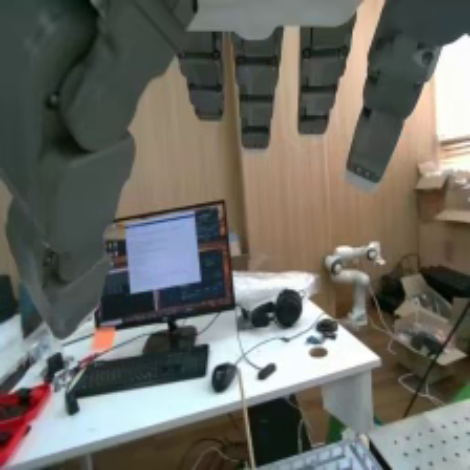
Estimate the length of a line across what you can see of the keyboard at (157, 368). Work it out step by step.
Physical size: about 42.9 cm
Edges: (79, 381), (207, 360)
Size in the image = sqrt((207 - 79)^2 + (381 - 360)^2) = 130 px
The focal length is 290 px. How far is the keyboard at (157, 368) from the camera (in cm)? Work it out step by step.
Depth = focal length * physical size / size in the image = 290 * 42.9 / 130 = 95.7 cm
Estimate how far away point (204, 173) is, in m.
2.742
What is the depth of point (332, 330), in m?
1.015
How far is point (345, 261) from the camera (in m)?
2.589
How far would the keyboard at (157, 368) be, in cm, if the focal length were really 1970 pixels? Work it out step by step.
Depth = focal length * physical size / size in the image = 1970 * 42.9 / 130 = 650.1 cm
